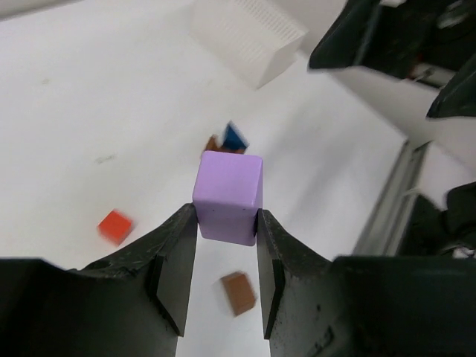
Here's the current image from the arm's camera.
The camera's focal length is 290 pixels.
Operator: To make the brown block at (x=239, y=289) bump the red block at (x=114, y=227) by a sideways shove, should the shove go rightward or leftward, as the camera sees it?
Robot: leftward
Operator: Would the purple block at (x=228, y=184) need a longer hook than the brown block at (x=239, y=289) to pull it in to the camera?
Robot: no
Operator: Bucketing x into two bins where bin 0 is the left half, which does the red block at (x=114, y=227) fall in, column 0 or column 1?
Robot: column 0
